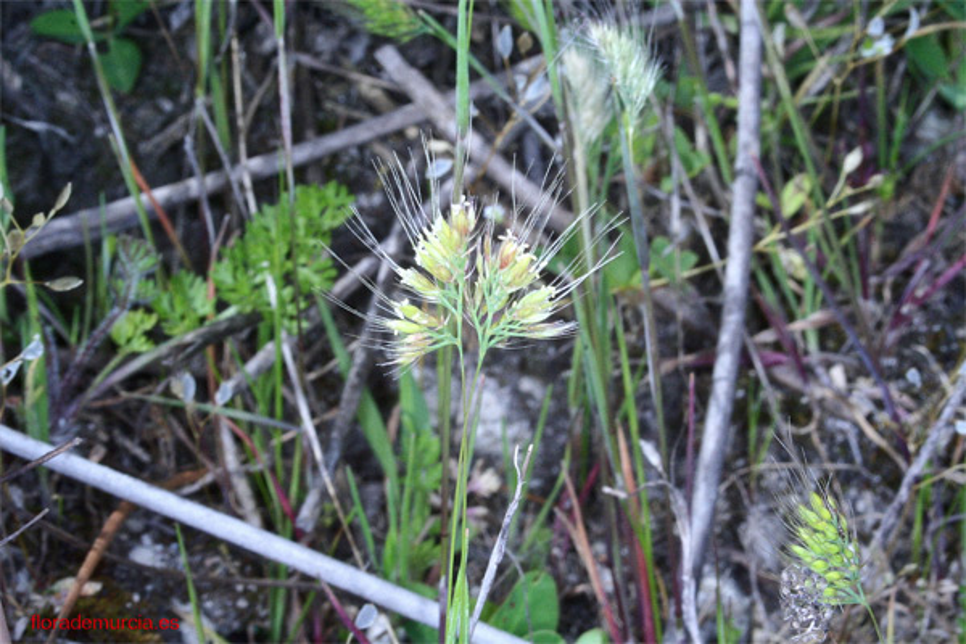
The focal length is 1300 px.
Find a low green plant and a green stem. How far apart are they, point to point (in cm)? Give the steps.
Low green plant: pixel (247, 272), depth ≈ 25.3 cm
Green stem: pixel (646, 274), depth ≈ 22.5 cm
Offset across the image ≈ 7.4 cm
Depth offset = 25.3 − 22.5 = 2.8 cm
Straight-line distance = √(offset across the image² + depth offset²) = √(7.4² + 2.8²) = 7.9 cm
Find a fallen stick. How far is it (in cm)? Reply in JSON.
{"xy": [219, 177], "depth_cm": 27.3}
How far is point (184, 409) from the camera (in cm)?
26.0
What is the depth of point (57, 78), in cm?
27.4
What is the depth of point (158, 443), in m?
0.256
